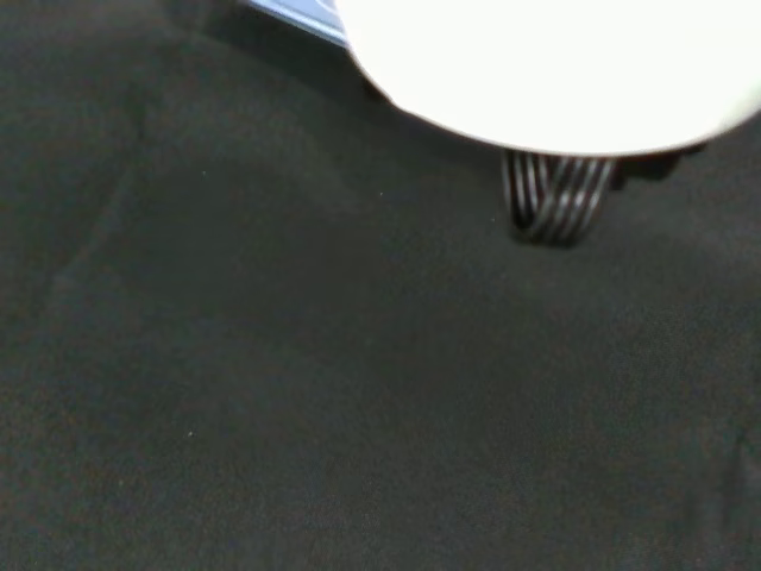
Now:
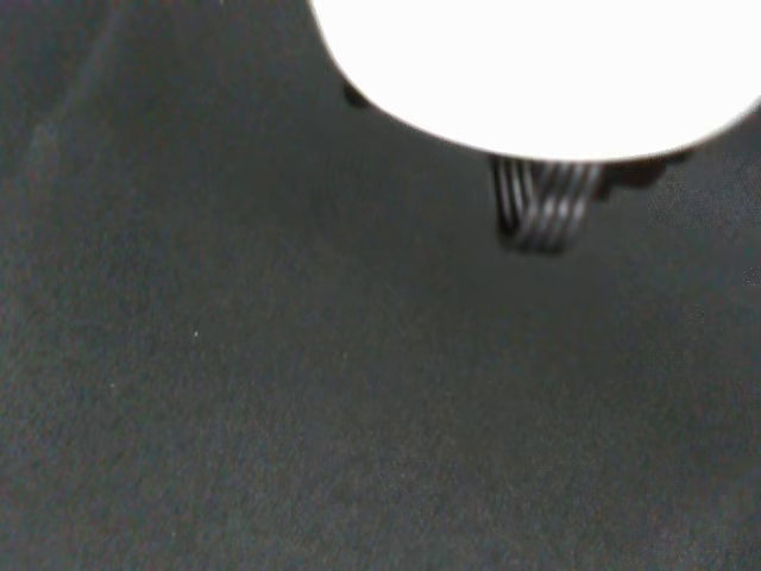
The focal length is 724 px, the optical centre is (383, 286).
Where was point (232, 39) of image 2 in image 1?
[213, 198]
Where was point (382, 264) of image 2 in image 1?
[340, 363]
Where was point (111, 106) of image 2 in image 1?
[117, 255]
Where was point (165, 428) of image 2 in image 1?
[167, 516]
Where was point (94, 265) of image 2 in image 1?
[104, 383]
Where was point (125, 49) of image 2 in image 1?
[128, 210]
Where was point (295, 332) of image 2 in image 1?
[272, 424]
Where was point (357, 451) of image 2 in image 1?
[329, 521]
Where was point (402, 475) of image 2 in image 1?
[367, 538]
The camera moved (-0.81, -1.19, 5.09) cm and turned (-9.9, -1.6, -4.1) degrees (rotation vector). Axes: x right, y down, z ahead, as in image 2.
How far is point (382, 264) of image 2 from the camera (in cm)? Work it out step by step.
Match in image 1: (340, 363)
Lens distortion: small
Without the rotation = (340, 363) rotated by (9.9, 1.6, 4.1) degrees = (359, 235)
Shift in y = 235 − 264 = -29 px
Pixels from centre = 235 − 286 = -51 px
Depth = (focal length × move down − pixels from centre × move ahead) ÷ shift = (724 × (-1.19) − (-51) × 5.09) ÷ (-29) = (-861.56 − (-259.59)) ÷ (-29) = -601.97 ÷ (-29) = 20.8 cm
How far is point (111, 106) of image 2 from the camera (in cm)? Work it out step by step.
Match in image 1: (117, 255)
Lens distortion: small
Without the rotation = (117, 255) rotated by (9.9, 1.6, 4.1) degrees = (141, 110)
Shift in x = 141 − 111 = 30 px
Pixels from centre = 141 − 383 = -242 px
Depth = (focal length × move right − pixels from centre × move ahead) ÷ shift = (724 × (-0.81) − (-242) × 5.09) ÷ 30 = (-586.44 − (-1231.78)) ÷ 30 = 645.34 ÷ 30 = 21.5 cm
